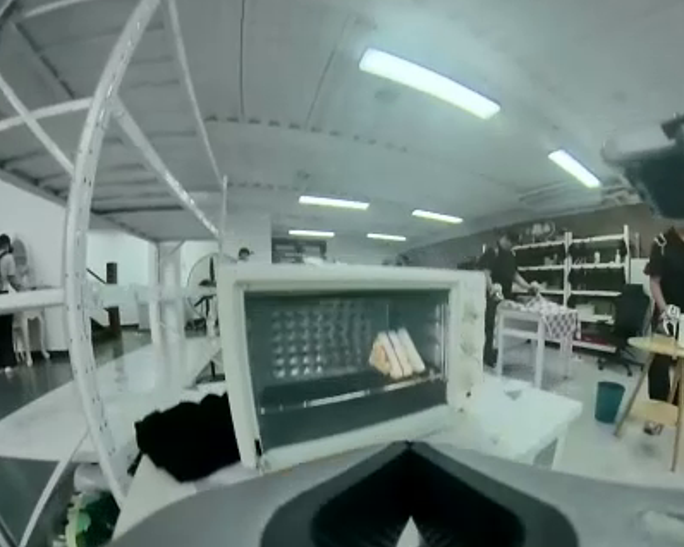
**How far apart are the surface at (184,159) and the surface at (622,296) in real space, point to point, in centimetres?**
485.3 centimetres.

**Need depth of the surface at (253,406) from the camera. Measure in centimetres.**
30.5 centimetres.

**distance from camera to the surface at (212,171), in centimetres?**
182.3 centimetres.

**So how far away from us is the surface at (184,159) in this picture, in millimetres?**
1612 millimetres.

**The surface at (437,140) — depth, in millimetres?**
3027 millimetres.

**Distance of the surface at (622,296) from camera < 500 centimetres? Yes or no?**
Yes.

